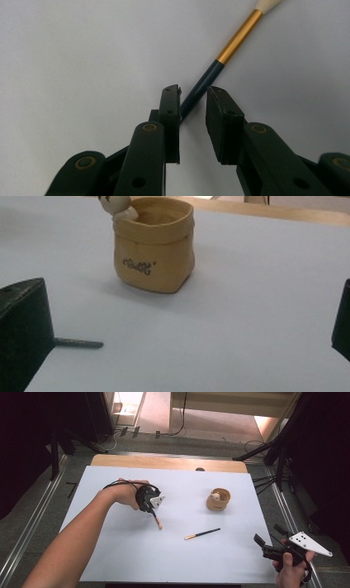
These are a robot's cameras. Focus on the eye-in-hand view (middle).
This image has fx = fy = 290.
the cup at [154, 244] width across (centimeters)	7.7
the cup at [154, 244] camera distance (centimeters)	26.2
